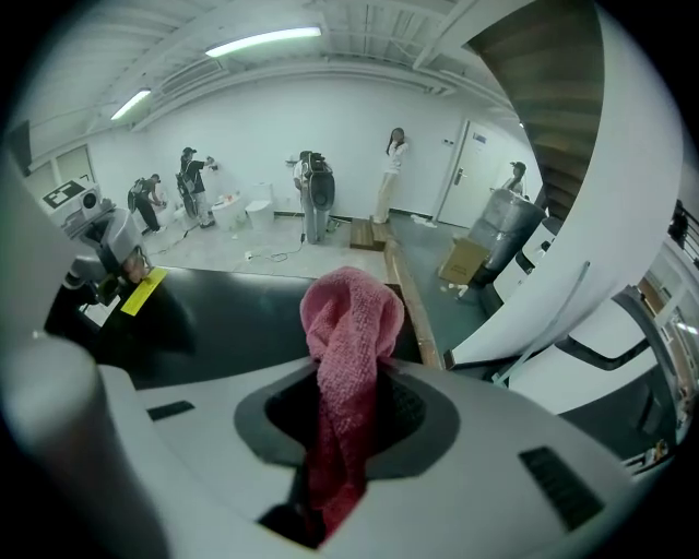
Q: Need depth of the point at x=248, y=186 from the camera.
[A] 0.7 m [B] 1.7 m [C] 2.7 m [D] 1.1 m
A: [C]
Q: Need to know if the point at x=245, y=261 is further from the camera than the point at x=348, y=191.
[A] Yes [B] No
A: [B]
Q: Find the distance between the point at x=232, y=203 and the camera.
[A] 2.5 m [B] 1.4 m [C] 0.8 m [D] 4.3 m
A: [A]
Q: Depth of the point at x=283, y=167 from the viewer?
[A] 2.5 m [B] 5.6 m [C] 12.2 m
A: [A]
